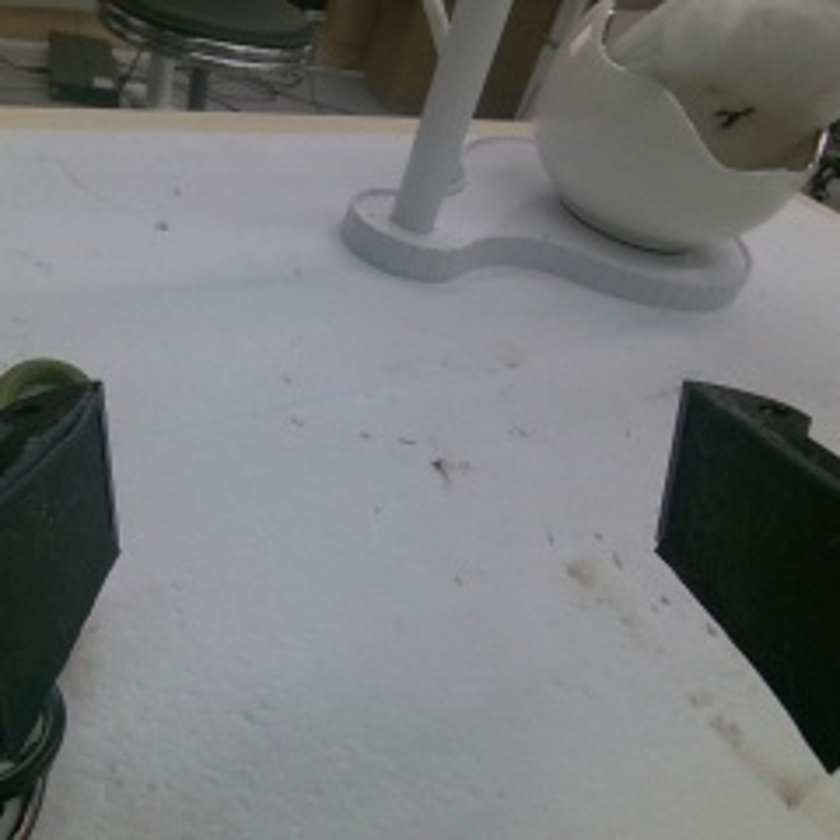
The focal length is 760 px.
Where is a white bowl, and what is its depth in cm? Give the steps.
Location: (645, 183)
Edge pixels: (545, 81), (766, 215)
Size in the image = √((766 - 545)² + (215 - 81)²) = 258 px
Real size ≈ 12.1 cm
Depth = focal length · real size / size in the image = 760 · 12.1 / 258 = 35.6 cm
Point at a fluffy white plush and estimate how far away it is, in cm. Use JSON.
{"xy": [768, 64], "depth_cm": 31.4}
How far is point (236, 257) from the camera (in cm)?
30.3
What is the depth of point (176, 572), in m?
0.181
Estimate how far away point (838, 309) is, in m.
0.424
